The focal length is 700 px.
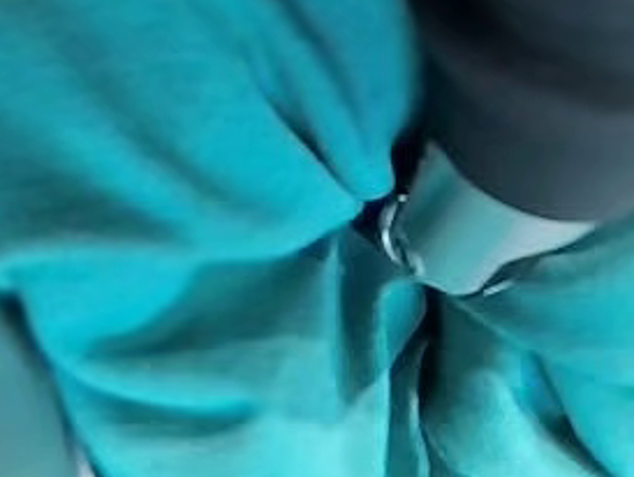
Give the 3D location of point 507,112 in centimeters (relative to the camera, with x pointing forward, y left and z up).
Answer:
(8.0, -2.1, 1.4)

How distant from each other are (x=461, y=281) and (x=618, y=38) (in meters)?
0.044

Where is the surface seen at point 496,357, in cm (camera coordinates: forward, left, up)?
(12.8, -3.1, -2.0)

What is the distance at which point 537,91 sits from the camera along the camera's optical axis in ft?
0.250

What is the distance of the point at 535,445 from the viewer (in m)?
0.130

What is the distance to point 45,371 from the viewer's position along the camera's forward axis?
0.099 metres

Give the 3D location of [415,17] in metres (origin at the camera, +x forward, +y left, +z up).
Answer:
(0.078, -0.011, 0.025)

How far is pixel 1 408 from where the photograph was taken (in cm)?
9.5

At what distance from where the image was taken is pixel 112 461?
0.325 feet

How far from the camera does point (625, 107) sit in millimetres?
77

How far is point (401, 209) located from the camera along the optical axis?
100mm

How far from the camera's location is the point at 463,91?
0.080 metres

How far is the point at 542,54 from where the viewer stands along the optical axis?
76 millimetres

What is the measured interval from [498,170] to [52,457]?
2.94 inches
